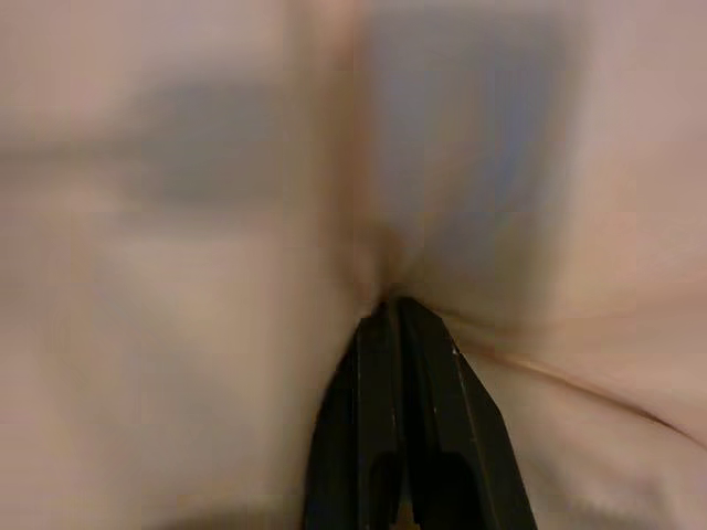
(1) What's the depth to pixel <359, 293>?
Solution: Roughly 91 millimeters from the viewpoint.
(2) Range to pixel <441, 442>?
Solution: Approximately 66 millimeters.
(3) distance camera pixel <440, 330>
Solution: Close to 84 millimeters.
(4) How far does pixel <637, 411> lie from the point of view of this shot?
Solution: I'd estimate 98 millimeters.
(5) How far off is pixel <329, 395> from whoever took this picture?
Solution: Maybe 74 millimeters.
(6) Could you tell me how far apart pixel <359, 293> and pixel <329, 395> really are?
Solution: Just about 23 millimeters.
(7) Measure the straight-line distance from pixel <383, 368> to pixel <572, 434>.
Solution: The distance is about 48 millimeters.
